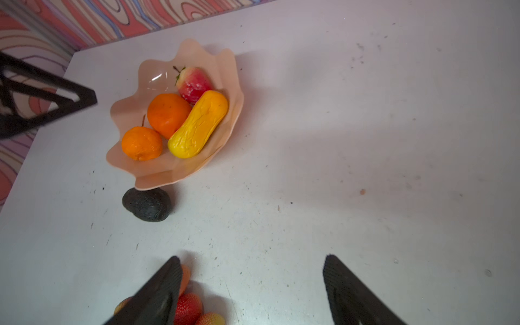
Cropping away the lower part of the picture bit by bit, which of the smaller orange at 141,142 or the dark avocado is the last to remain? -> the smaller orange
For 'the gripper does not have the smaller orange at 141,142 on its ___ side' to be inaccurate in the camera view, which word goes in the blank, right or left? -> left
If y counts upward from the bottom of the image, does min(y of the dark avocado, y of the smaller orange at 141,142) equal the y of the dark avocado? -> yes
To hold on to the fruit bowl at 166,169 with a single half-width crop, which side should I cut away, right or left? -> right
